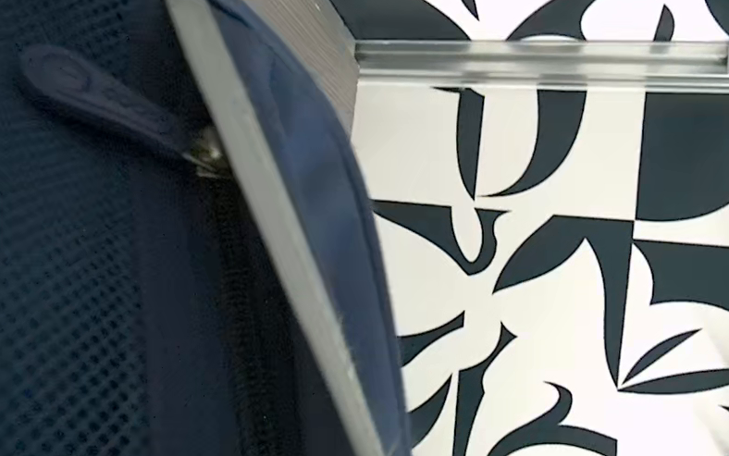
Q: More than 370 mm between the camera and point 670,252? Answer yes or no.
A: Yes.
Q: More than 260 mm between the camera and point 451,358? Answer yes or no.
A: Yes.
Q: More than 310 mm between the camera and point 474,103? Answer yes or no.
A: Yes.
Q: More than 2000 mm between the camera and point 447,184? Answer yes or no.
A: No.
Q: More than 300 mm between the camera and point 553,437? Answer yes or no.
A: Yes.
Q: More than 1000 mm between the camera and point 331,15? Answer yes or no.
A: No.
